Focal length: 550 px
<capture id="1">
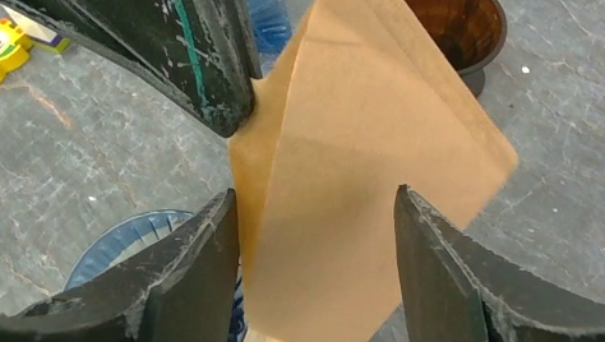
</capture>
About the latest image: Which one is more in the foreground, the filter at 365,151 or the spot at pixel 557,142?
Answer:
filter at 365,151
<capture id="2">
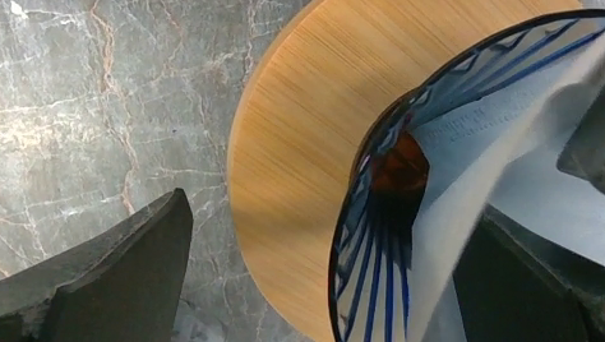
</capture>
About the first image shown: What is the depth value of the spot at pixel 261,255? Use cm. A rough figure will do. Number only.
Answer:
15
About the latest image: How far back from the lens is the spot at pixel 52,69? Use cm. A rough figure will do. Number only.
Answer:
21
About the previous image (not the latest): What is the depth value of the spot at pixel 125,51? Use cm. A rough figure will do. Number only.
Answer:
14
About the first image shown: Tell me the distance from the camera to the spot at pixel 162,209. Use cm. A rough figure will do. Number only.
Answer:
47
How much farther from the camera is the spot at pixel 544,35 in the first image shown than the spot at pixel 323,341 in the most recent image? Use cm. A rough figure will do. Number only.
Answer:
34
